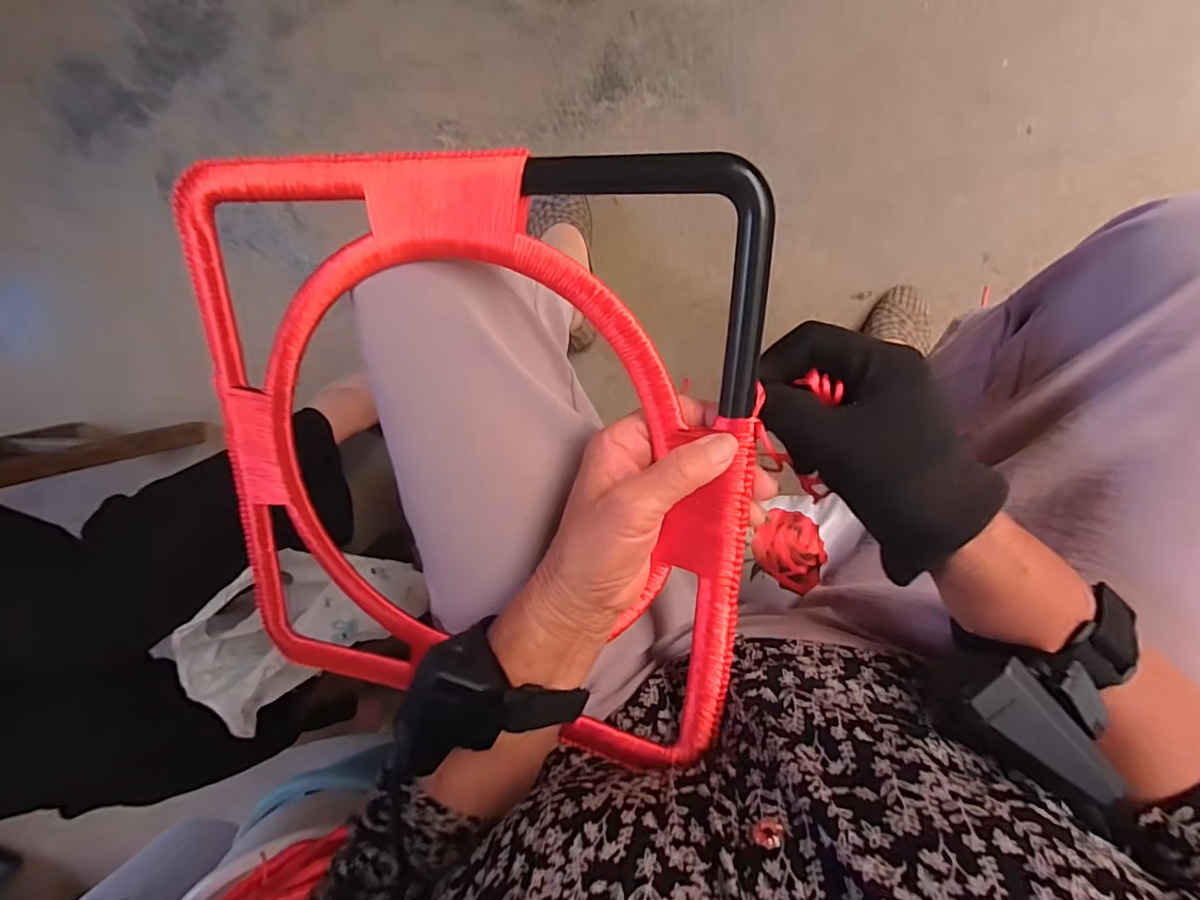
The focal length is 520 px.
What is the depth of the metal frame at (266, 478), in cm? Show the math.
Edges: (624, 156), (624, 765)
Physical span ≈ 35.8 cm
Span in the image = 765 - 156 = 609 px
Distance from the camera = focal length * physical span / span in the image = 520 * 35.8 / 609 = 30.6 cm
